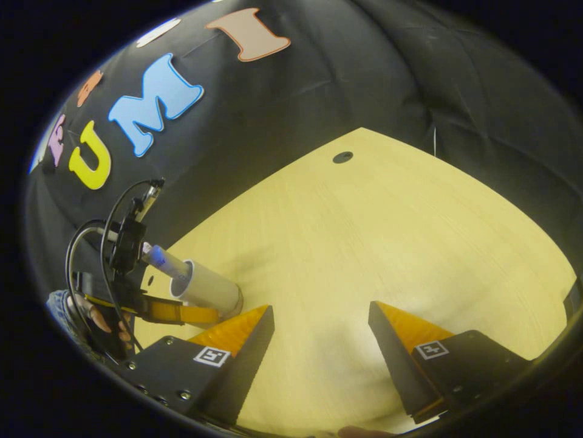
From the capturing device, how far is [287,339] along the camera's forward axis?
0.222m

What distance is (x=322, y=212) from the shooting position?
364mm

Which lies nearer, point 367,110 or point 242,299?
point 242,299

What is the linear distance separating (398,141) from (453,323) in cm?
44.7

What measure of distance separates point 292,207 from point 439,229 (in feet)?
0.982

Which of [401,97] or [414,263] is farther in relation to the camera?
[401,97]

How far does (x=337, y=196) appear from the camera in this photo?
370 millimetres

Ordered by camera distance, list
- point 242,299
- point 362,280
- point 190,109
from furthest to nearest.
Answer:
point 190,109
point 242,299
point 362,280

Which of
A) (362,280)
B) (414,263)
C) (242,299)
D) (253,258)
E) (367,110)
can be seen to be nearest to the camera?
(414,263)

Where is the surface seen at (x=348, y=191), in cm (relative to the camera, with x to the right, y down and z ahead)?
(11.0, -6.0, 36.3)

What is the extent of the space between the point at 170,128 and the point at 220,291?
0.549 meters

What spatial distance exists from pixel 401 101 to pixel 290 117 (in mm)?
355

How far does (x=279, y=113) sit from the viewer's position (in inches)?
19.29

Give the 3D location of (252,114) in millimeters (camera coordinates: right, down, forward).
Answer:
(-120, -336, 480)

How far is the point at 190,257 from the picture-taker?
1.808ft

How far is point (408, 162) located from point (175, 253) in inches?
31.87

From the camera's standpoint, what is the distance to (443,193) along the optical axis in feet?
0.780

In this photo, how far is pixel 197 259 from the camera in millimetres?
517

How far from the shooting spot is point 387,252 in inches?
9.23

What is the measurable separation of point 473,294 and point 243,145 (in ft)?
2.094

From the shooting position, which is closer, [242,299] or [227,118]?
[242,299]

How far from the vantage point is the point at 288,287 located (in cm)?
28.6

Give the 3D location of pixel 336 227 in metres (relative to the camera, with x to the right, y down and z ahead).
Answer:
(0.074, 0.017, 0.319)
